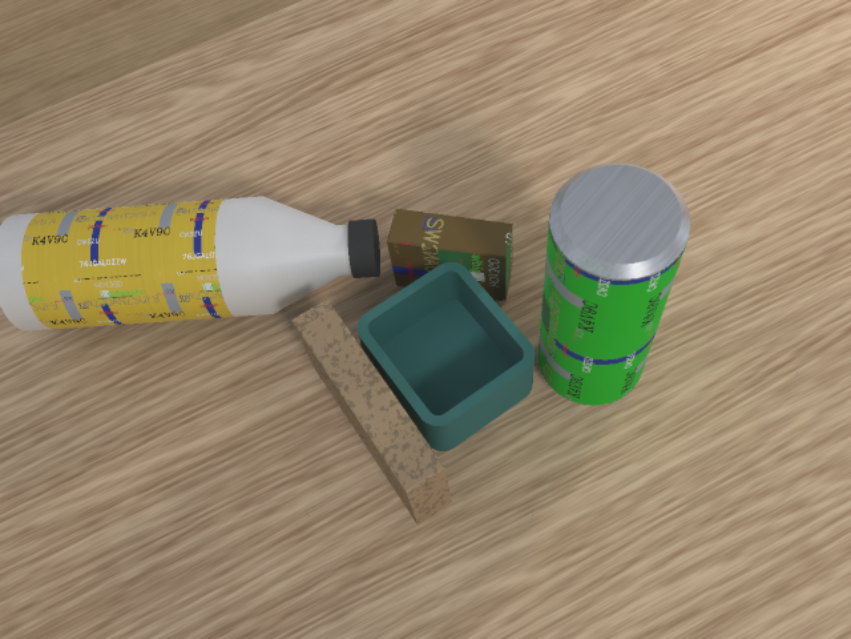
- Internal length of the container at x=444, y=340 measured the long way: 2.4 in
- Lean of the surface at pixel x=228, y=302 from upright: 10°
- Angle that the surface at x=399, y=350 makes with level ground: 0°
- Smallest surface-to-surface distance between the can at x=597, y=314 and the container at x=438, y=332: 0.2 in
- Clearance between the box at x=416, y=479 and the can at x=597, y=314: 2.9 in
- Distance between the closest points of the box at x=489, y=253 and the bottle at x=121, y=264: 0.3 in
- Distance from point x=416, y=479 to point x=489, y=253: 4.8 in
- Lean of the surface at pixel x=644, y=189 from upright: 90°
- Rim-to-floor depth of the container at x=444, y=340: 1.2 in
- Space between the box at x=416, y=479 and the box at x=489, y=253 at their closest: 1.8 in
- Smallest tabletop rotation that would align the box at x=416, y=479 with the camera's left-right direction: 57°
